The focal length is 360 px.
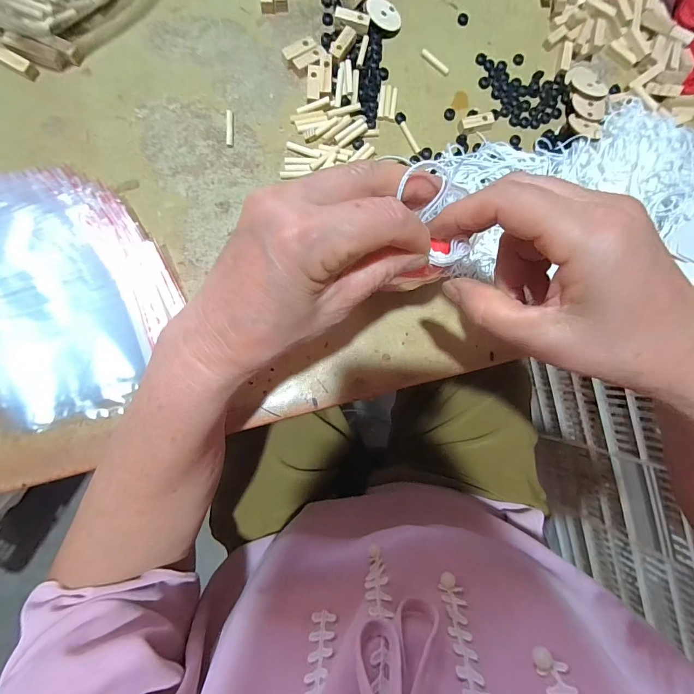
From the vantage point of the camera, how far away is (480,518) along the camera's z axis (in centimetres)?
36.0

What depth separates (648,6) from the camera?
339mm

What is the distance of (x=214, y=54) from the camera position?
30.6cm

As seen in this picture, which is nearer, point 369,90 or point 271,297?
point 271,297

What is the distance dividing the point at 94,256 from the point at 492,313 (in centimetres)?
28.0

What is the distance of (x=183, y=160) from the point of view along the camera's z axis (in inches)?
11.64

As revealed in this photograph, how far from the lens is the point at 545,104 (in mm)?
335

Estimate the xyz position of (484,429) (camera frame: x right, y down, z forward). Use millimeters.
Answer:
(165, 99, 432)

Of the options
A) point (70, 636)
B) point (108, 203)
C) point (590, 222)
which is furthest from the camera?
point (108, 203)

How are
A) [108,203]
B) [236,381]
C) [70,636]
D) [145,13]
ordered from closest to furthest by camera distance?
[236,381] → [70,636] → [108,203] → [145,13]

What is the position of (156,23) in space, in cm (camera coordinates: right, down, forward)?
(-16.0, -27.3, 30.3)

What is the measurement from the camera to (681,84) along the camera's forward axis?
33.6 cm

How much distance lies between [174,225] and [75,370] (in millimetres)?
134

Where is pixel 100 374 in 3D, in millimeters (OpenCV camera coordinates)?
(-186, 21, 272)

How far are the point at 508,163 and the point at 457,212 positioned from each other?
0.168m

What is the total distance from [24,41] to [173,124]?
12.0cm

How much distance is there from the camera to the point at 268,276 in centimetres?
15.1

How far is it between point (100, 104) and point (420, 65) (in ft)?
0.906

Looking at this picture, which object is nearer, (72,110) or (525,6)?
(72,110)

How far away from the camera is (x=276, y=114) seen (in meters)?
0.308

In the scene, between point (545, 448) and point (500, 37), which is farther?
point (545, 448)

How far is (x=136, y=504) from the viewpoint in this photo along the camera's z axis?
0.704ft

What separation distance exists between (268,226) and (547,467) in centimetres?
76.3
